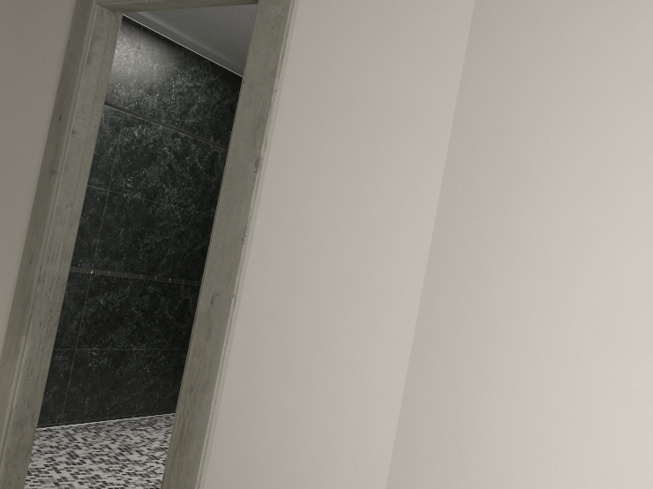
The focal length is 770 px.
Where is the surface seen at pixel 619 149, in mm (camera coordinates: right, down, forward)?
(895, -295, 2260)

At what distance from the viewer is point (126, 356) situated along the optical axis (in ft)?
19.6

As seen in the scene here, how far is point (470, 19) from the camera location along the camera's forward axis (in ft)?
8.86

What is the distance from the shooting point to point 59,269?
4.01 m

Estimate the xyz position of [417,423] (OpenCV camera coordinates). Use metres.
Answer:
(0.31, 0.61, 2.60)

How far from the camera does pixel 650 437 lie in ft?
6.81

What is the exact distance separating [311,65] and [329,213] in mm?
591

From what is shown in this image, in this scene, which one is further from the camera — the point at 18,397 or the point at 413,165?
the point at 18,397

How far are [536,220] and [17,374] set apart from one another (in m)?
2.69

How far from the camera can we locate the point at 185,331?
6.47 m

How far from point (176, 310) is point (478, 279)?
13.7 ft

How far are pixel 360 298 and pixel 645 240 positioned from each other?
1.05m

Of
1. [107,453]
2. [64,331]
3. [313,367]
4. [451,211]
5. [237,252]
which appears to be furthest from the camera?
[64,331]

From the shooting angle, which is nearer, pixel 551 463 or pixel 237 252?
pixel 551 463

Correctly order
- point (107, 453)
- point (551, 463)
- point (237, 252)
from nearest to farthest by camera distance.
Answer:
1. point (551, 463)
2. point (237, 252)
3. point (107, 453)

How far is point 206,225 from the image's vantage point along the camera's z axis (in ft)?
21.3

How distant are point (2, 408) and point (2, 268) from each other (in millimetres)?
696

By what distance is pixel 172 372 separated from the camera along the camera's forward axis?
6.41m

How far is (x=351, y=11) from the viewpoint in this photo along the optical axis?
9.71ft

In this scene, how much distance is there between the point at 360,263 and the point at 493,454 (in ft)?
2.73

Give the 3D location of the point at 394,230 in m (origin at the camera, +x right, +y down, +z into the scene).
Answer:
(0.24, -0.05, 2.75)

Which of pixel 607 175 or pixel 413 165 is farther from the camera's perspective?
pixel 413 165

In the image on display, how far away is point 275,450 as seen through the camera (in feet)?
9.49
